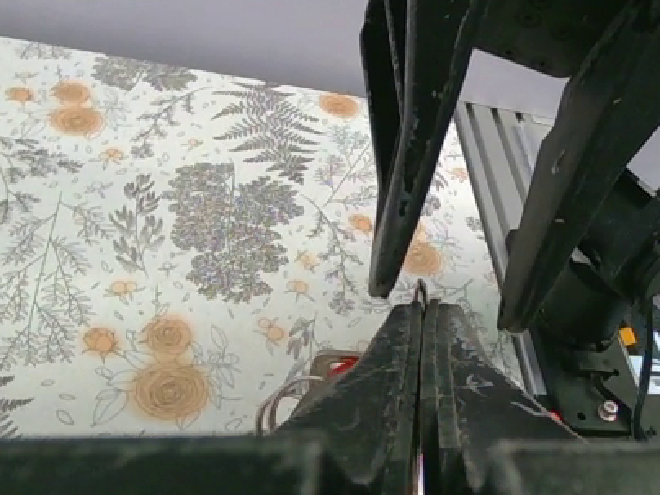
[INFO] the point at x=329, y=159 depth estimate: 63.9 centimetres
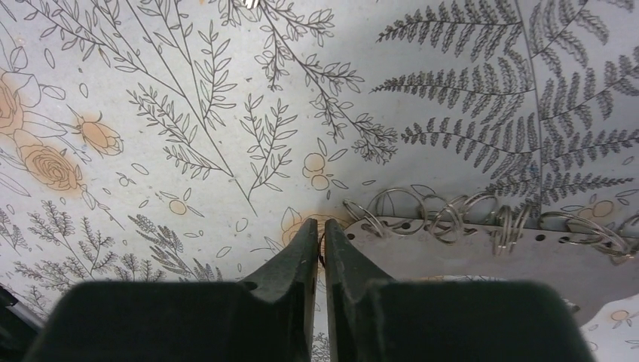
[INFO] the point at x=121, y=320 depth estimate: 3.1 centimetres
